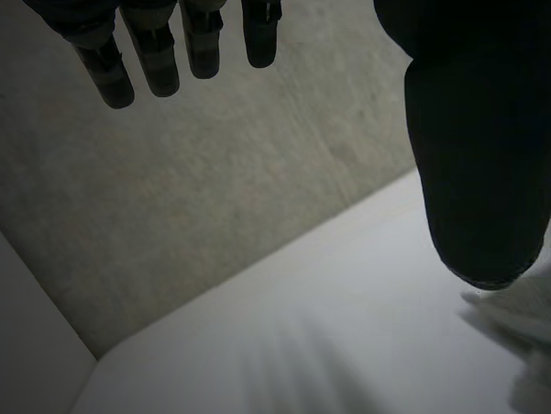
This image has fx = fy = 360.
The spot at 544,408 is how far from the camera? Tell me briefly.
Maybe 20.2 cm.

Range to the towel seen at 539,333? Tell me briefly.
The depth is 24.4 cm.

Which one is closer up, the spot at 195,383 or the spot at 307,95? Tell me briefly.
The spot at 195,383 is nearer the lens.

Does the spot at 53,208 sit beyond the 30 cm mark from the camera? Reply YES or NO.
YES.

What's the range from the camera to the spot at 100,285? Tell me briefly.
Around 65.4 cm.

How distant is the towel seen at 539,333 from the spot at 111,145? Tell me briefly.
Somewhere around 63.0 cm.

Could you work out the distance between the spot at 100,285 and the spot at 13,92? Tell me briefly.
It's about 35.7 cm.

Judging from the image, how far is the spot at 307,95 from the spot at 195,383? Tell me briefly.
51.1 cm or so.

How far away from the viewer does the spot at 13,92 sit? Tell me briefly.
It's roughly 58.5 cm from the lens.

